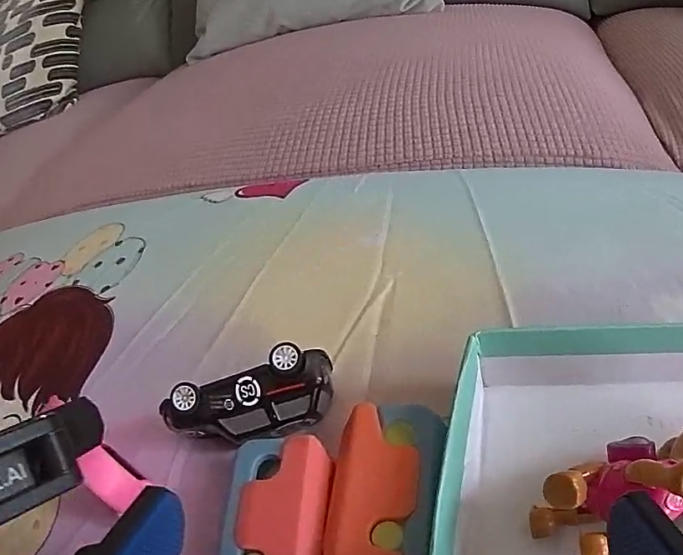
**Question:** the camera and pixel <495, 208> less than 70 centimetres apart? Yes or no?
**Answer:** yes

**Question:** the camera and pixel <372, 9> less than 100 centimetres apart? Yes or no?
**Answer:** yes

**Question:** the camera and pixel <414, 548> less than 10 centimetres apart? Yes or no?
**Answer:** no

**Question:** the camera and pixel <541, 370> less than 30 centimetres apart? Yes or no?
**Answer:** yes

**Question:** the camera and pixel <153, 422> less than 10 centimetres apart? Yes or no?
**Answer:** no

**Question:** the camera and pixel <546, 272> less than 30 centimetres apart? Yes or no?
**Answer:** yes

